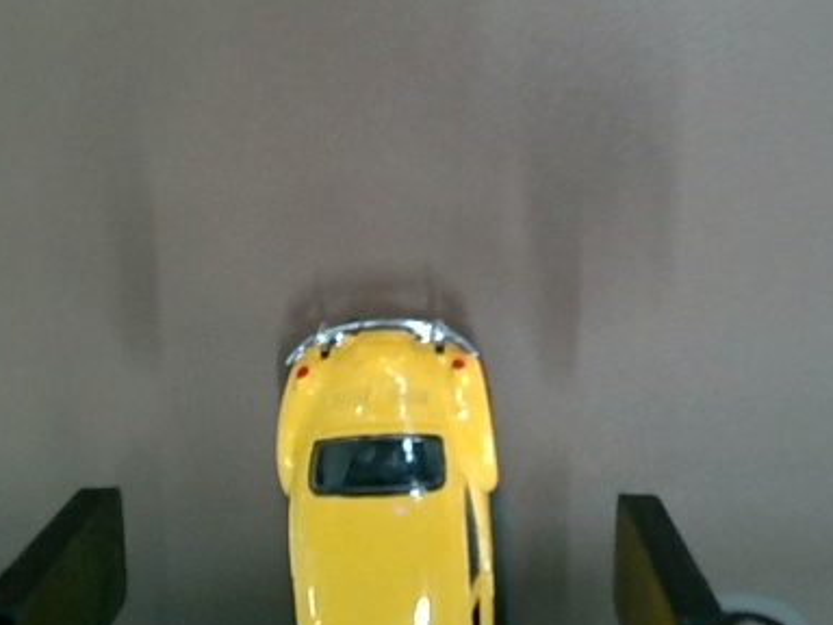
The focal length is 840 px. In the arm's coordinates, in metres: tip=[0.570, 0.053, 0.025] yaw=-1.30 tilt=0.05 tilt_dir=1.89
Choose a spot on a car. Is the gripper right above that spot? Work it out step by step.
Car: pixel (387, 430)
Where the gripper would land: (377, 513)
Gap right in the picture ≈ 0.003 m
Gap up in the picture ≈ 0.017 m
Picture right, in the arm's axes = (cos(yaw), sin(yaw)) = (cos(-1.30), sin(-1.30)) = (0.267, -0.964)
Picture up, in the arm's axes = (-sin(yaw), cos(yaw)) = (0.964, 0.267)
Move = gap right × picture right + gap up × picture up = 0.003 × (0.267, -0.964) + 0.017 × (0.964, 0.267) = (0.017, 0.002) m
New position = tip + move = (0.570, 0.053) + (0.017, 0.002) = (0.587, 0.055) m
Length of the move = √(0.017² + 0.002²) = 0.017 m
Lined up (within 0.02 m)? 0.017 < 0.02, so yes
